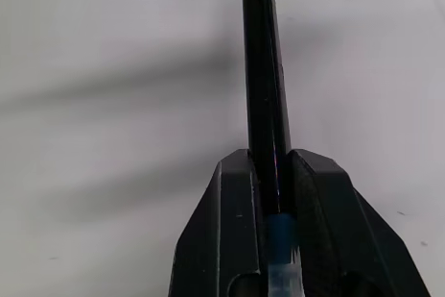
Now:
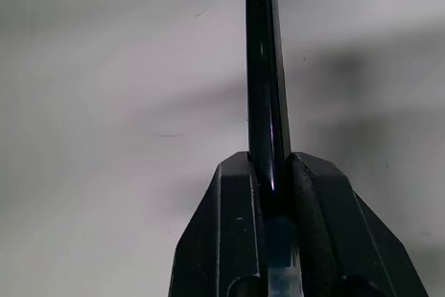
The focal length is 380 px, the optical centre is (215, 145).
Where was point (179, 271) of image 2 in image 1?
on the gripper
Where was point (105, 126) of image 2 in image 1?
out of view
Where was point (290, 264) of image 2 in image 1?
on the gripper
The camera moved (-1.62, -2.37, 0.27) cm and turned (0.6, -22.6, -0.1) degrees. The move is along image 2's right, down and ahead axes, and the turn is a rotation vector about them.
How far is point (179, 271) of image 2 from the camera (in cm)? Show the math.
In image 1: it moves with the camera, so can't triangulate
Estimated depth ≈ 6.2 cm
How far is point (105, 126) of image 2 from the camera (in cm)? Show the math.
In image 1: out of view, so can't triangulate
Estimated depth ≈ 18.4 cm
